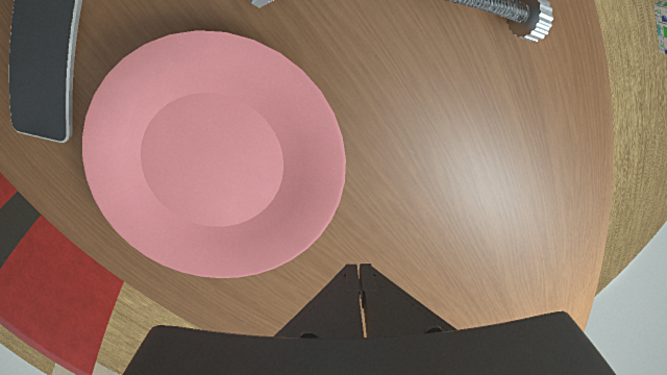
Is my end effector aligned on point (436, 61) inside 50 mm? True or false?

false

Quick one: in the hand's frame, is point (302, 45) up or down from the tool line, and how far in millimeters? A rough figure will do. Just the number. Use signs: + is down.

-105

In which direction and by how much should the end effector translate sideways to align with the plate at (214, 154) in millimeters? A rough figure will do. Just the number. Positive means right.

-95

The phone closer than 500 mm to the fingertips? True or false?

true

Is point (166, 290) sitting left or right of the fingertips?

left

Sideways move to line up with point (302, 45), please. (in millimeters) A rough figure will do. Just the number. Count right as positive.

-30

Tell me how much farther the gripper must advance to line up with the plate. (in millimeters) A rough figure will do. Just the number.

88

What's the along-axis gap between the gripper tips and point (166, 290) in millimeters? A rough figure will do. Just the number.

109

